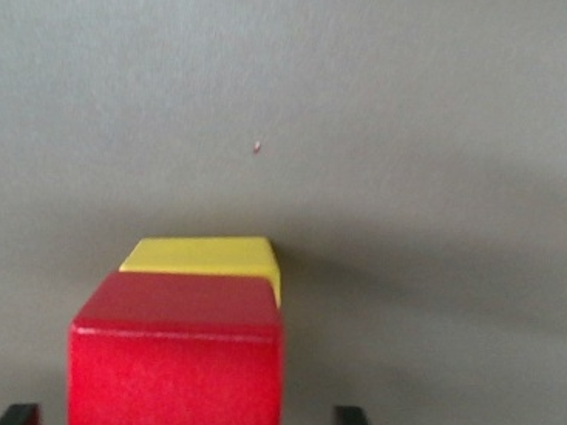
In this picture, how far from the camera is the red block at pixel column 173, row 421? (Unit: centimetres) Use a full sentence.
The range from the camera to the red block at pixel column 173, row 421 is 12.8 cm.
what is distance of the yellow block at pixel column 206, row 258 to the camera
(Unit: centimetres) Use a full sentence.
In camera coordinates, the yellow block at pixel column 206, row 258 has a depth of 19.3 cm.
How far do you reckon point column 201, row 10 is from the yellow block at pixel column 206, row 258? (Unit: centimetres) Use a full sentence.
The actual distance between point column 201, row 10 and the yellow block at pixel column 206, row 258 is close to 9.0 cm.
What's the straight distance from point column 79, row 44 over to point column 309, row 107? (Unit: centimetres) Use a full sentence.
As the crow flies, point column 79, row 44 to point column 309, row 107 is 8.7 cm.
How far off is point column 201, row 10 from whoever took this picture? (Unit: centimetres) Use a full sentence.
Seen from the camera, point column 201, row 10 lies at a depth of 21.2 cm.
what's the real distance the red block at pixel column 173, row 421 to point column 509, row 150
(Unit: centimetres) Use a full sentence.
Taking depth into account, the red block at pixel column 173, row 421 and point column 509, row 150 are 16.3 cm apart.
